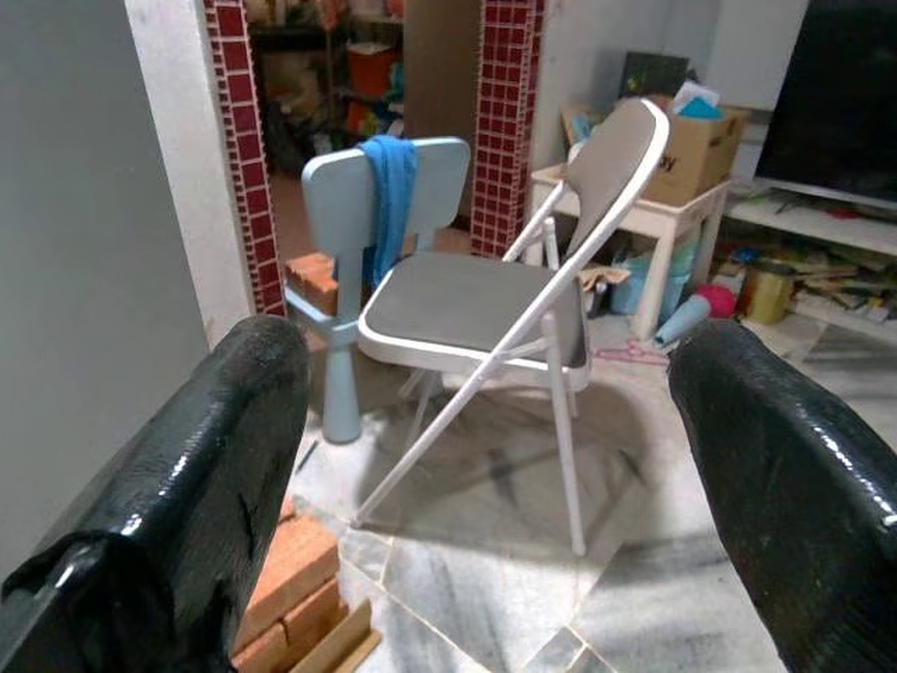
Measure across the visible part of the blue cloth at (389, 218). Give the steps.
Actual size ≈ 24.6 cm
Edge pixels: (387, 136), (391, 266)
Size in the image = √((391 − 387)² + (266 − 136)²) = 130 px
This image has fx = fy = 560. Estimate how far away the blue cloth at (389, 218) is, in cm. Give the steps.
Distance = focal length × actual size ÷ size in the image = 560 × 24.6 ÷ 130 = 106.0 cm
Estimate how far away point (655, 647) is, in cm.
89.7
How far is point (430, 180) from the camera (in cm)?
111.1
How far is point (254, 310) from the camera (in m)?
1.167
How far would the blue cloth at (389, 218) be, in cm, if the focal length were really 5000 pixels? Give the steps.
Distance = focal length × actual size ÷ size in the image = 5000 × 24.6 ÷ 130 = 946.2 cm
